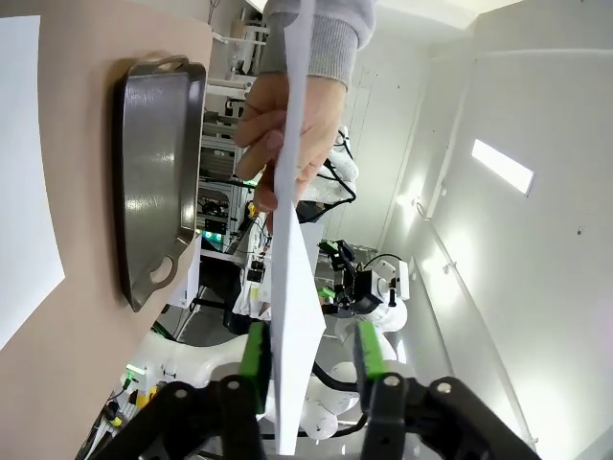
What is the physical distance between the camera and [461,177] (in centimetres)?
335.4

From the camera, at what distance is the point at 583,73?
145.8cm

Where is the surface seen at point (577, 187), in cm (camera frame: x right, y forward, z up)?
(161.4, 157.7, 24.5)

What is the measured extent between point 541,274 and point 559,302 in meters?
0.27

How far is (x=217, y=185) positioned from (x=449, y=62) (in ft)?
11.66

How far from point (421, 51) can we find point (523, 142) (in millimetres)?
3172

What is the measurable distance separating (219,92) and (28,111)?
1844 mm

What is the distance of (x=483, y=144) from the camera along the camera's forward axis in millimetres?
2887

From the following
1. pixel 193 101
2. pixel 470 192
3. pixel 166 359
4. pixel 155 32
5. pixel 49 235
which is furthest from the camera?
pixel 470 192

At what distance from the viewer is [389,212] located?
227.04 inches

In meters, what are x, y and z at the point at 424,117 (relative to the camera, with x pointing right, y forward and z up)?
(1.815, 4.799, 1.675)

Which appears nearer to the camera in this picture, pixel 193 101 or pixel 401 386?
pixel 401 386

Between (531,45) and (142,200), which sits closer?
(142,200)

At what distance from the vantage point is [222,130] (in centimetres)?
232.2

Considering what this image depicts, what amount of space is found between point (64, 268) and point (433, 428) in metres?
0.42

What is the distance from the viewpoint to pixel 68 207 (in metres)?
0.34

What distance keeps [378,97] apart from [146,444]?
17.942ft

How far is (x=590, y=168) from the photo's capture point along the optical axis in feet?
4.79

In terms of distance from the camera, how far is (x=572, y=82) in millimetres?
1594

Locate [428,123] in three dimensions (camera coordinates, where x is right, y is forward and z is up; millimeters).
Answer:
(1782, 4572, 1512)

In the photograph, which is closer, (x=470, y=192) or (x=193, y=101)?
(x=193, y=101)

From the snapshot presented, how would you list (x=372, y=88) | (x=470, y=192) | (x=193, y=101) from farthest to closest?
1. (x=372, y=88)
2. (x=470, y=192)
3. (x=193, y=101)

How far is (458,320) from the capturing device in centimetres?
283.7
